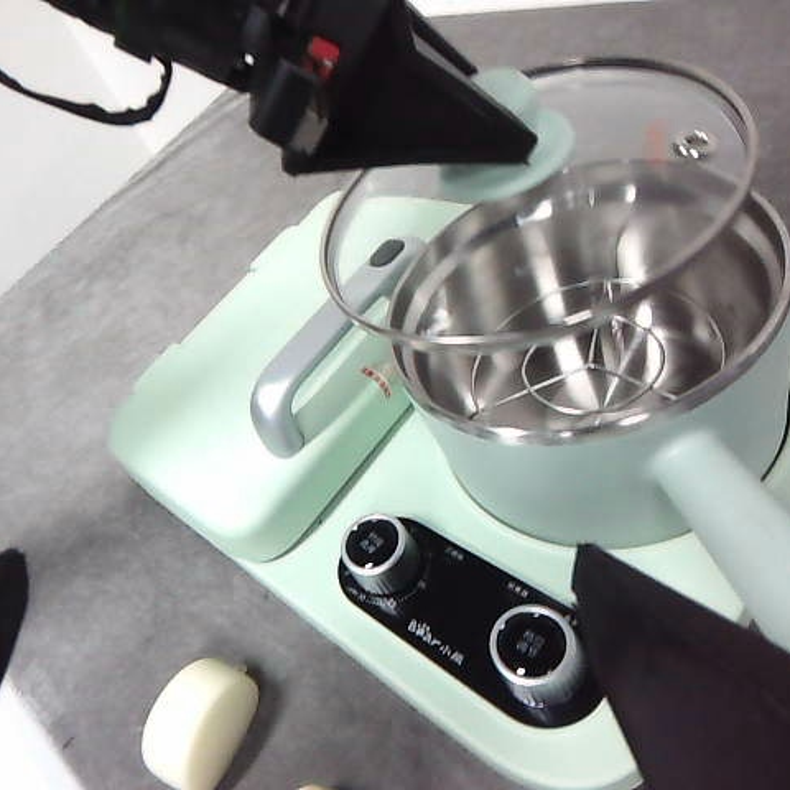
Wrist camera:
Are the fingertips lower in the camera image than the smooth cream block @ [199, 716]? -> no
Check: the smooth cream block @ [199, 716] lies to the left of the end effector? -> yes
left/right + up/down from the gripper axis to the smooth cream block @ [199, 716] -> 5.0 cm left, 21.1 cm down
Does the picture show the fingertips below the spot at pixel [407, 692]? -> no
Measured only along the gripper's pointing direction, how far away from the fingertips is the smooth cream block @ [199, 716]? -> ~18.1 cm
